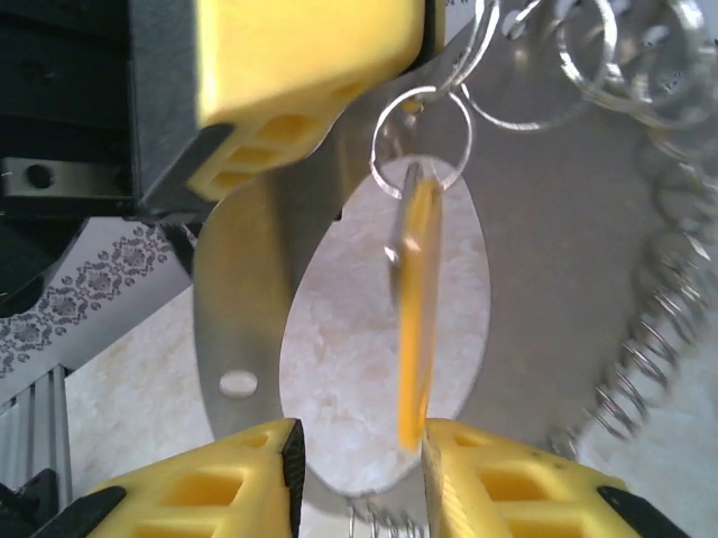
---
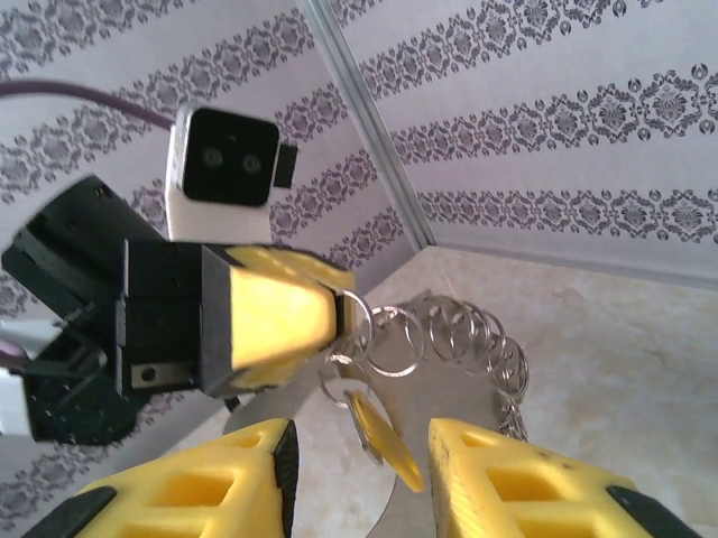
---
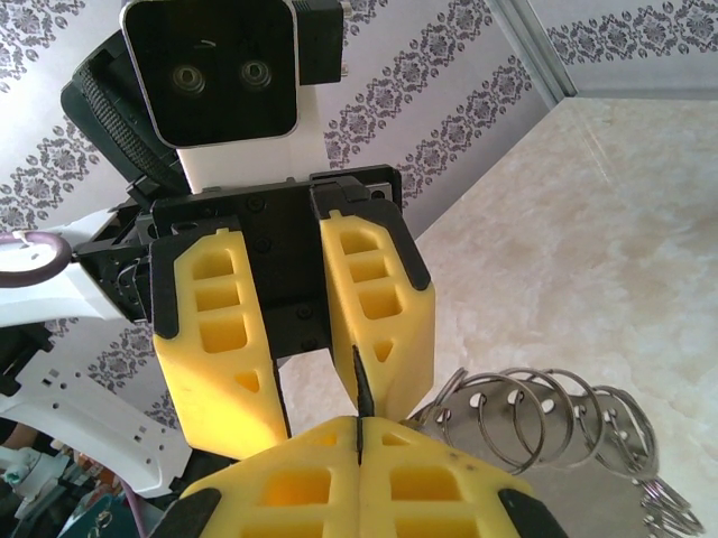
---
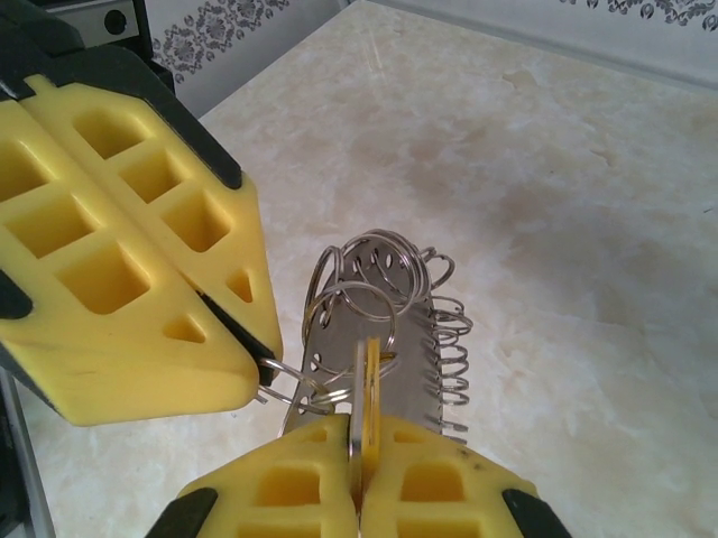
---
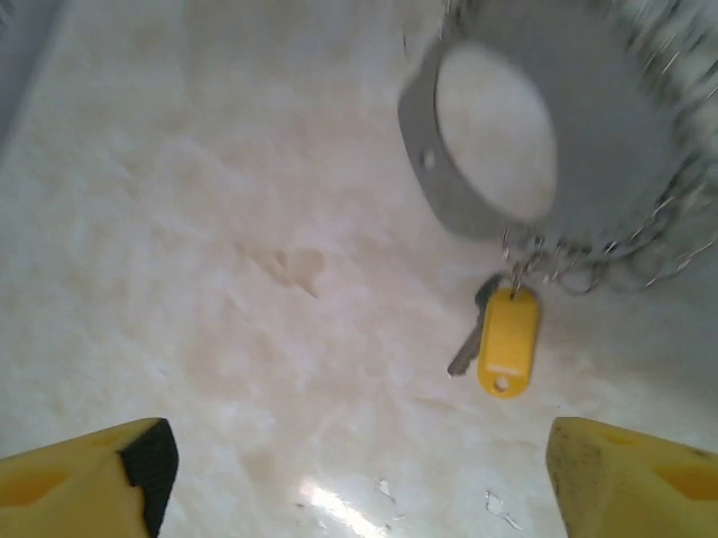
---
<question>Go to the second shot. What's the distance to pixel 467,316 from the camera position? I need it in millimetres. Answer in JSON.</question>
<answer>{"value_mm": 155}</answer>
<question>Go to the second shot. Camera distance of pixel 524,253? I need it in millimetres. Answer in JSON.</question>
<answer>{"value_mm": 747}</answer>
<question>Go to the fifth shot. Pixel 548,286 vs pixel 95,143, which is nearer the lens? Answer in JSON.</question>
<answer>{"value": "pixel 548,286"}</answer>
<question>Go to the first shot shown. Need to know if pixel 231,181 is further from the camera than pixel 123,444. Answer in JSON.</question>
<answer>{"value": false}</answer>
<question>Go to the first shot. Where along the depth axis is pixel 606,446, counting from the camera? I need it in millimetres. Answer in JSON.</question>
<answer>{"value_mm": 296}</answer>
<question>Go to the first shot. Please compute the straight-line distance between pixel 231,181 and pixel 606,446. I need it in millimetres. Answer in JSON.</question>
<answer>{"value_mm": 312}</answer>
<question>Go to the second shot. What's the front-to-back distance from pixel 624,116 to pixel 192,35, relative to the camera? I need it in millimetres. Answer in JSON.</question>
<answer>{"value_mm": 200}</answer>
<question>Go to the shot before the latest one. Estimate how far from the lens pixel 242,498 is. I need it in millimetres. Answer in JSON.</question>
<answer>{"value_mm": 61}</answer>
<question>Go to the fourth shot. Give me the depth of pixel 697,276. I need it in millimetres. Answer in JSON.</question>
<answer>{"value_mm": 335}</answer>
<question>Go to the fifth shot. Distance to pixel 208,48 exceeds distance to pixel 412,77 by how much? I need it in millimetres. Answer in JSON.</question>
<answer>{"value_mm": 113}</answer>
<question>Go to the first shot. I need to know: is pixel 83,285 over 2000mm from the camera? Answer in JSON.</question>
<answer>{"value": false}</answer>
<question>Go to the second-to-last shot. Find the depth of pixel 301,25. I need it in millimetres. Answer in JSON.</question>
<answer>{"value_mm": 740}</answer>
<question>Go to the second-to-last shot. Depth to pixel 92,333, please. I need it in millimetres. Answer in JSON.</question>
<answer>{"value_mm": 66}</answer>
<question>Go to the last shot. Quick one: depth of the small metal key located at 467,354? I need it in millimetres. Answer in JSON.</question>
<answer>{"value_mm": 204}</answer>
